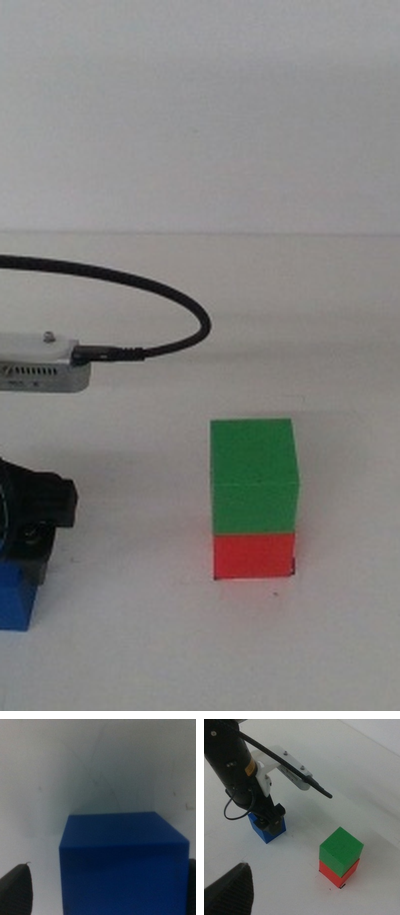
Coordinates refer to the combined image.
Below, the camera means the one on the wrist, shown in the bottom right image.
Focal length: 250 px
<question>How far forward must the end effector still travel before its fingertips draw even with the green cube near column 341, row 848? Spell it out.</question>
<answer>Two hundred thirty-seven millimetres</answer>
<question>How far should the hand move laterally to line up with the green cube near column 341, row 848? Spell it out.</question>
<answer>Right thirty-three millimetres</answer>
